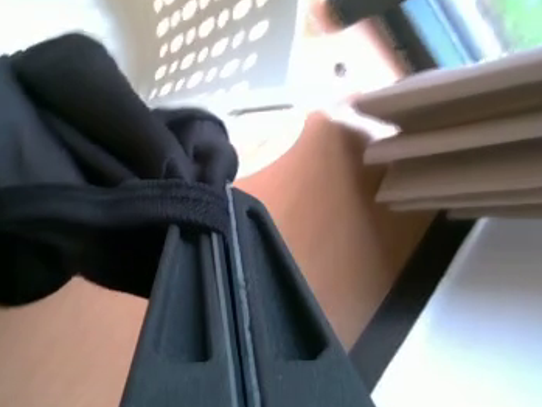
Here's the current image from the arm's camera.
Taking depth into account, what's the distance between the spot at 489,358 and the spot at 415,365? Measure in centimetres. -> 11.0cm
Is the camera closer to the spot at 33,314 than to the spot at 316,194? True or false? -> True.
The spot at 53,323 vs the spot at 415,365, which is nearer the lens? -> The spot at 53,323, it seems.
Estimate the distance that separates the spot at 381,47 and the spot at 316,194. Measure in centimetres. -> 32.6cm
